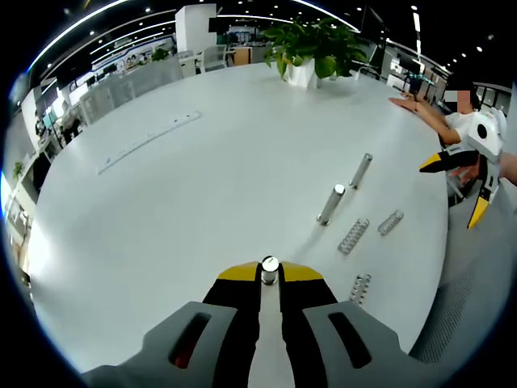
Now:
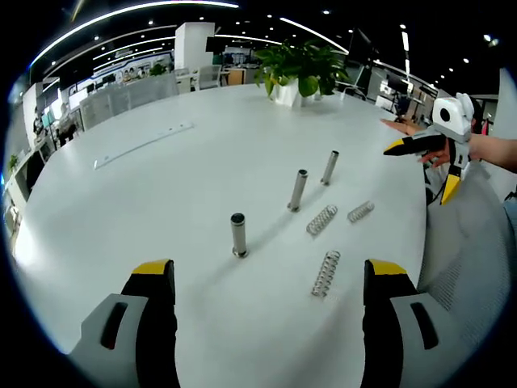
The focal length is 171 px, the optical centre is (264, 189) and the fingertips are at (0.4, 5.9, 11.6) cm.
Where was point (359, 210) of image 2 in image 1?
[389, 222]
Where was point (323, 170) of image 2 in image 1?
[353, 175]
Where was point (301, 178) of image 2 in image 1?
[336, 195]
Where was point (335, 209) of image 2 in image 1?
[367, 223]
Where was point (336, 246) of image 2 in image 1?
[367, 268]
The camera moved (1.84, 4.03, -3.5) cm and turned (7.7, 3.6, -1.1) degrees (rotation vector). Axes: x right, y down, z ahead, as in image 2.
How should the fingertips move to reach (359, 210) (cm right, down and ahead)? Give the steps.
Same point in image 1: (389, 222)
Lens distortion: too large to triangulate
Depth by eye ≈ 21.6 cm
Right of the camera ≈ 13.4 cm
Down from the camera ≈ 3.1 cm
From the fingertips = (right, down, depth) - fingertips = (13.4, 3.1, 21.6) - (0.4, 5.9, 11.6) = (13.0, -2.8, 10.0) cm
Would closing now pinch that exact spot? no
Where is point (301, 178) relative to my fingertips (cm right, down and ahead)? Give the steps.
Same point in image 1: (336, 195)
Lens distortion: small
Corrected for the turn = (336, 195) rotated by (-7.7, -3.6, 1.1) degrees = (324, 219)
Parallax in y = 219 - 178 = 41 px
Pixels from centre = 219 - 189 = 30 px
Depth = (focal length × move down - pixels from centre × move ahead) / parallax = (171 × 4.03 - 30 × (-3.5)) / 41 = (689.13 - (-105)) / 41 = 794.13 / 41 = 19.4 cm
Right of the camera = (x - centre x) × depth / focal length = (301 - 264) × 19.4 / 171 = 4.2 cm
Down from the camera = (y - centre y) × depth / focal length = (178 - 189) × 19.4 / 171 = -1.2 cm
From the fingertips = (right, down, depth) - fingertips = (4.2, -1.2, 19.4) - (0.4, 5.9, 11.6) = (3.8, -7.1, 7.8) cm
Would closing now pinch that exact spot? no
